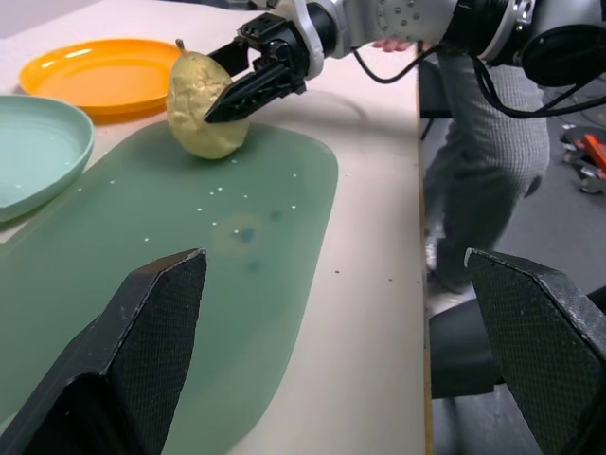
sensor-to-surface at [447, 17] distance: 307 millimetres
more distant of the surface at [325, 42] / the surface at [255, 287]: the surface at [325, 42]
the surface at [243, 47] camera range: 339 millimetres
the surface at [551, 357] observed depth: 68 millimetres
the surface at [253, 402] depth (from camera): 188 millimetres
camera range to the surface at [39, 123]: 354 millimetres
